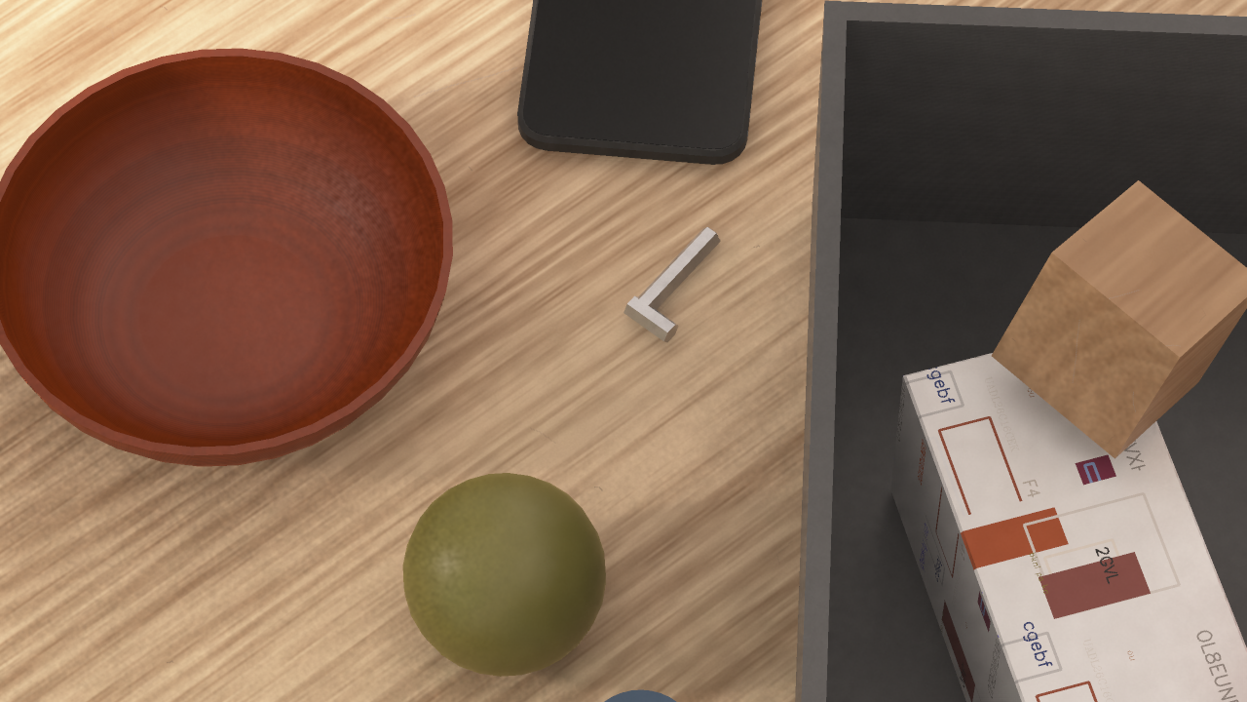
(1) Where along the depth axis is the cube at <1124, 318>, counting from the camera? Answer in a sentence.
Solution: The cube at <1124, 318> lies at roughly 1.14 metres from the camera.
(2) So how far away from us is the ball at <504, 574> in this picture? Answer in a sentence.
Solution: Measured from the camera, the ball at <504, 574> is 1.19 metres away.
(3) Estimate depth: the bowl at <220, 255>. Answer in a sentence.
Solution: The distance from the camera to the bowl at <220, 255> comes out to 1.31 metres.
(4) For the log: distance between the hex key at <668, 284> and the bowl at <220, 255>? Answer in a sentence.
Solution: The hex key at <668, 284> and the bowl at <220, 255> are 0.15 metres apart.
